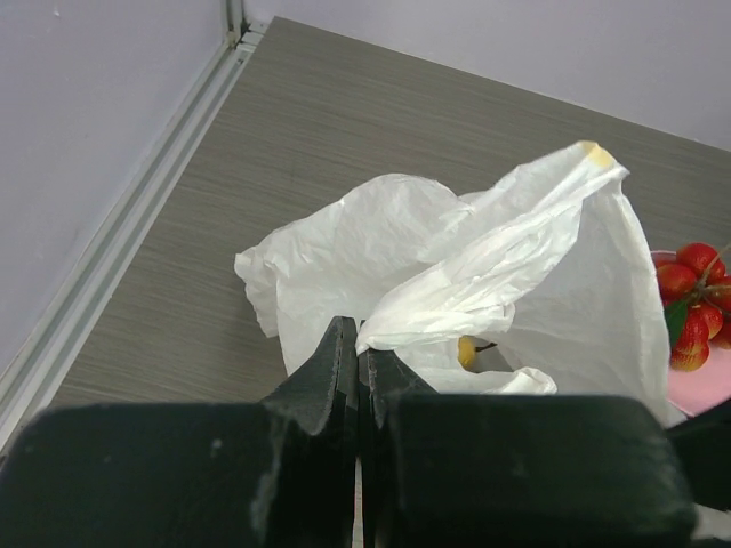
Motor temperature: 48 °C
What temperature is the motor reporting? 48 °C
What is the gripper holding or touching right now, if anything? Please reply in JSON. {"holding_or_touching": "white plastic bag"}
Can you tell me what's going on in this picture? Dark gripper jaws are at a crumpled white bag on a grey wood-grain surface, with red fruit on something pink off to the right.
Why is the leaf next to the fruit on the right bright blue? The leaf isn't blue; it's green.
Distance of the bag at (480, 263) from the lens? 14.8 centimetres
